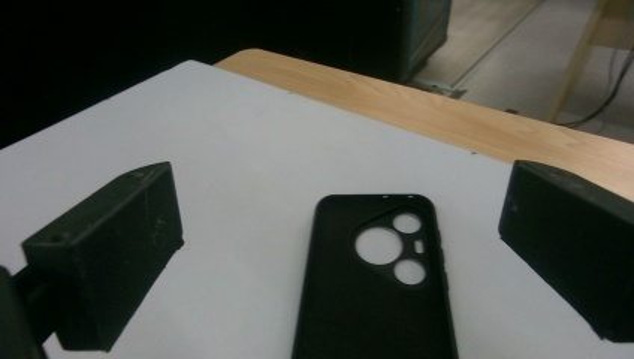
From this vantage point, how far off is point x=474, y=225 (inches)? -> About 8.3 inches
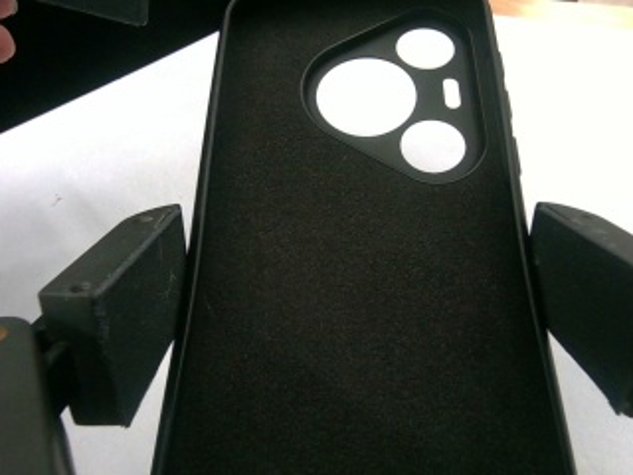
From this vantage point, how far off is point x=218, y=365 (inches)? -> About 3.3 inches
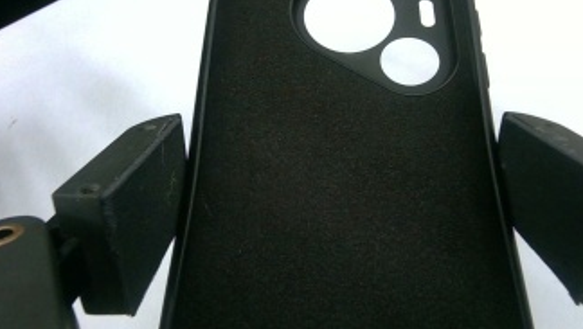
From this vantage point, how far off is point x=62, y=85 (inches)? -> About 12.4 inches
